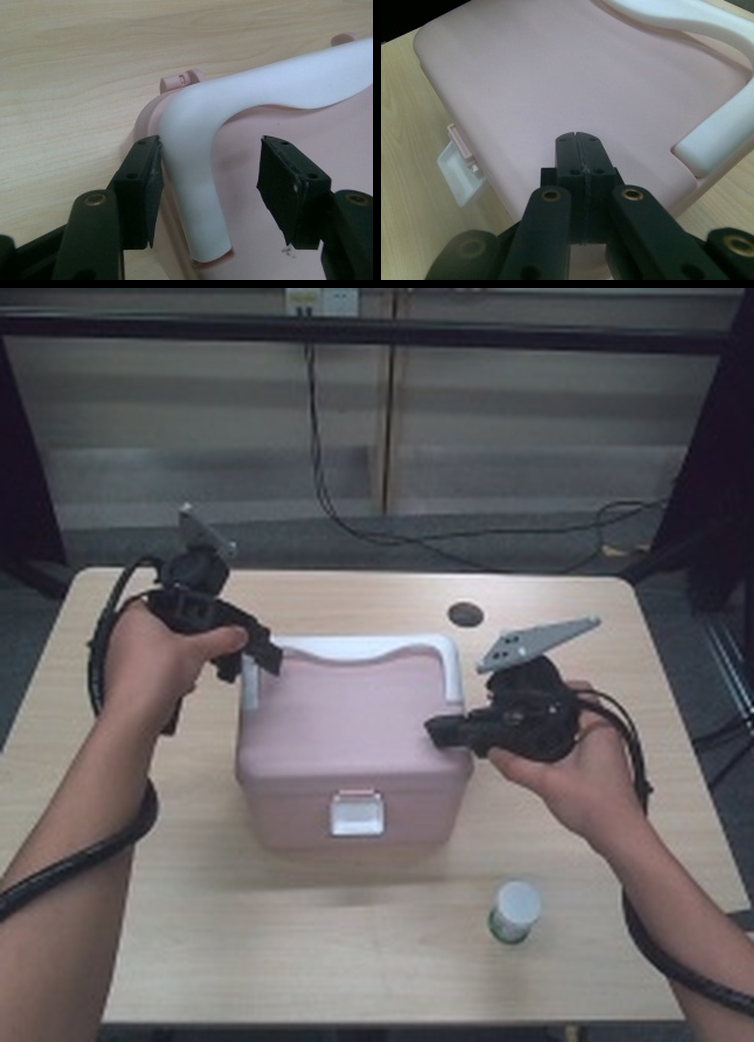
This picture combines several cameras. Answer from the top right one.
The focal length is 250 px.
### Give me the depth of pixel 568,107.
Around 13.5 cm.

### Give me the depth of the lid at 569,70.
Around 15.7 cm.

### Give me the depth of pixel 634,126.
Around 11.8 cm.

### Give me the depth of pixel 725,89.
Around 12.9 cm.

